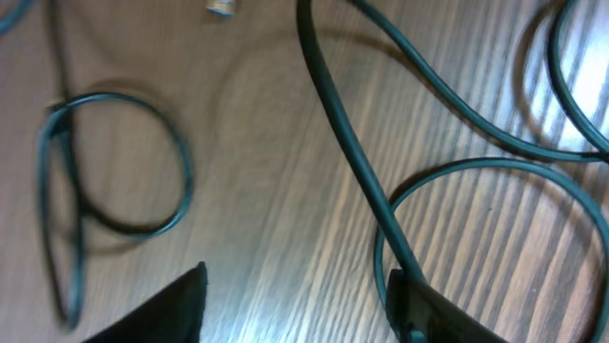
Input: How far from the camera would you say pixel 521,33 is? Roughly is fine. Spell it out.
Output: Seventeen centimetres
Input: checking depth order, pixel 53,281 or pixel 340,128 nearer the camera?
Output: Pixel 340,128
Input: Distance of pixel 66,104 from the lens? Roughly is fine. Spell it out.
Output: Twenty-one centimetres
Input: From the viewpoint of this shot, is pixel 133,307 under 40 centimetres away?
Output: Yep
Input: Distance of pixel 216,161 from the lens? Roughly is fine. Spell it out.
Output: Twenty centimetres
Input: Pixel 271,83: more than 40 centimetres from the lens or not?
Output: Nope
